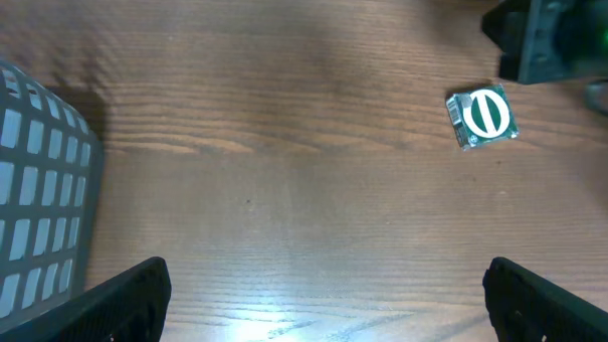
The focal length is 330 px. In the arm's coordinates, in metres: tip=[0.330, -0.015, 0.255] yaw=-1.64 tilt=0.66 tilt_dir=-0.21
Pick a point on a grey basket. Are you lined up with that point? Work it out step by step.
Grey basket: at (50, 145)
Spot straight below the gripper: (296, 239)
Offset right in the image ~ -0.193 m
Offset up in the image ~ 0.073 m
Image right, in the arm's axes = (cos(yaw), sin(yaw)) = (cos(-1.64), sin(-1.64)) = (-0.069, -0.998)
Image up, in the arm's axes = (-sin(yaw), cos(yaw)) = (0.998, -0.069)
Move = offset right * image right + offset up * image up = -0.193 * (-0.069, -0.998) + 0.073 * (0.998, -0.069) = (0.086, 0.188) m
New position = tip + move = (0.330, -0.015) + (0.086, 0.188) = (0.416, 0.173) m
Length of the move = sqrt(0.086**2 + 0.188**2) = 0.207 m
Lined up (within 0.02 m)? 0.207 >= 0.02, so no
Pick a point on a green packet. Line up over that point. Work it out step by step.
Green packet: at (480, 114)
Spot straight below the gripper: (296, 239)
Offset right in the image ~ 0.211 m
Offset up in the image ~ 0.147 m
Image right, in the arm's axes = (cos(yaw), sin(yaw)) = (cos(-1.64), sin(-1.64)) = (-0.069, -0.998)
Image up, in the arm's axes = (-sin(yaw), cos(yaw)) = (0.998, -0.069)
Move = offset right * image right + offset up * image up = 0.211 * (-0.069, -0.998) + 0.147 * (0.998, -0.069) = (0.132, -0.221) m
New position = tip + move = (0.330, -0.015) + (0.132, -0.221) = (0.462, -0.236) m
Length of the move = sqrt(0.132**2 + (-0.221)**2) = 0.257 m
Lined up to begin with (within 0.02 m)? 0.257 >= 0.02, so no
